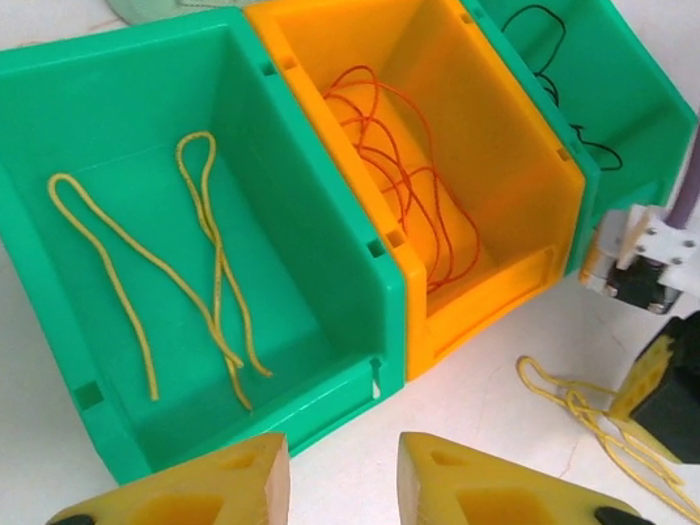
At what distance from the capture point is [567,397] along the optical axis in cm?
30.6

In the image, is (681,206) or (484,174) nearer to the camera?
(681,206)

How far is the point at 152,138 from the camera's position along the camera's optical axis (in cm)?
25.1

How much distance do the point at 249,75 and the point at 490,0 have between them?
0.619 feet

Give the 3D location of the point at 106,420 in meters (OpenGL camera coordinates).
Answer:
(-0.072, -0.047, -0.148)

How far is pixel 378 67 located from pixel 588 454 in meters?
0.262

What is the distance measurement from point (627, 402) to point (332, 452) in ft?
0.524

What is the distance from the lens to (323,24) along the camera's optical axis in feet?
0.816

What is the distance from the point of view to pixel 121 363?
22.3 cm

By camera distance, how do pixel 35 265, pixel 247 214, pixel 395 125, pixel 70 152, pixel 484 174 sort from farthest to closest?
pixel 395 125
pixel 484 174
pixel 247 214
pixel 70 152
pixel 35 265

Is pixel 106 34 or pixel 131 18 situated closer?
pixel 106 34

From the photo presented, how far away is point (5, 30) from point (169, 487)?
0.287 metres

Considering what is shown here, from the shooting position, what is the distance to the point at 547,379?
0.306 m

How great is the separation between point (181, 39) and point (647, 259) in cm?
21.3

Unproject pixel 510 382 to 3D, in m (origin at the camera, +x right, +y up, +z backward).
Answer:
(0.092, -0.069, -0.297)

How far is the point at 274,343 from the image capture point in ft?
0.820

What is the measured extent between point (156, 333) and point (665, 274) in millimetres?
221

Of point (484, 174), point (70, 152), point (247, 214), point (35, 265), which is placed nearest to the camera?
point (35, 265)

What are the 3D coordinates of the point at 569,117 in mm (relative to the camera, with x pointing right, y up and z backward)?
(157, 104, -371)

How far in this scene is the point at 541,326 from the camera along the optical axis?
319mm

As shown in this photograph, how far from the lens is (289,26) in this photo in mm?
236

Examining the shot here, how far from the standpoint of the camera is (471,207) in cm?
31.4

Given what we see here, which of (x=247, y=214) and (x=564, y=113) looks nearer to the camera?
(x=247, y=214)
